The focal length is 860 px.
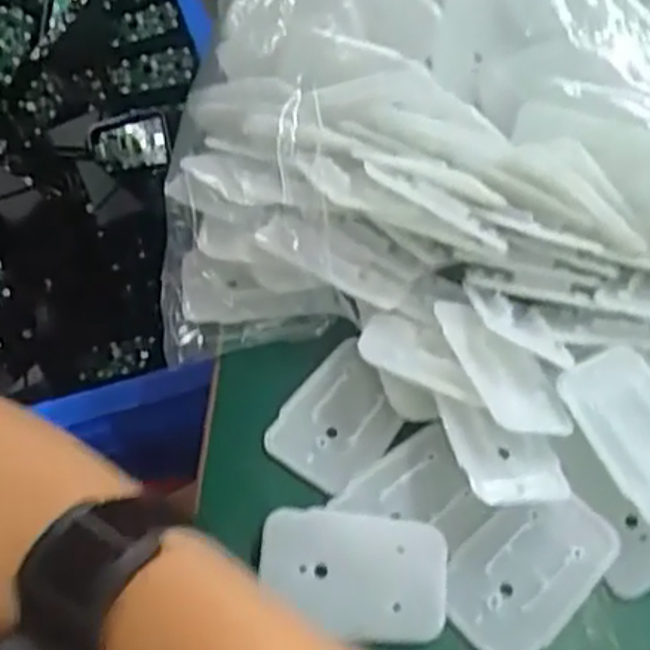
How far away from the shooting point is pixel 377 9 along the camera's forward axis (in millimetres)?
385

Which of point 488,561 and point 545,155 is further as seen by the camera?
point 545,155

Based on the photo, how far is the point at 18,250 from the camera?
2.006ft

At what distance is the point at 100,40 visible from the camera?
2.154ft

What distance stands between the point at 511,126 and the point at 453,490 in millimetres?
160

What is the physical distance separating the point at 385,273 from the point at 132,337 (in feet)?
0.894

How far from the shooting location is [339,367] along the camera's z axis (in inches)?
14.82

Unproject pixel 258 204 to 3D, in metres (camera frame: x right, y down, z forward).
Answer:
(-0.030, -0.054, 0.386)

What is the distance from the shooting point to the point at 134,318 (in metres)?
0.614

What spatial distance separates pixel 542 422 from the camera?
0.333m

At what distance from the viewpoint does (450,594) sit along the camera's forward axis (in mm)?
327

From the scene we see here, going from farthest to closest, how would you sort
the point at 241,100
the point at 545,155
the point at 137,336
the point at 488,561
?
1. the point at 137,336
2. the point at 241,100
3. the point at 545,155
4. the point at 488,561

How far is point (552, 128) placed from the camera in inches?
14.51

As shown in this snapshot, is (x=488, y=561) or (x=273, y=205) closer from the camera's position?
(x=488, y=561)

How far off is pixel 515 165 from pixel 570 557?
0.162 m

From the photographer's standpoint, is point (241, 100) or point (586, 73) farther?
point (241, 100)

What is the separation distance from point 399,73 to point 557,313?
0.128 metres

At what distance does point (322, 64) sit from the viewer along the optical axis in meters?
0.380

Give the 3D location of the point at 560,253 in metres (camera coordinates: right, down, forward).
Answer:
(0.104, -0.032, 0.379)

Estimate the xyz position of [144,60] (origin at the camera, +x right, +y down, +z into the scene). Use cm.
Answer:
(-13.6, -20.0, 64.3)

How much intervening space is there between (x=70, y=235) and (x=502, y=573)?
1.348 feet

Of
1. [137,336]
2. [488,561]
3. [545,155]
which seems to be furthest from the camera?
[137,336]

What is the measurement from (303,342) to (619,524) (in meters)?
0.149
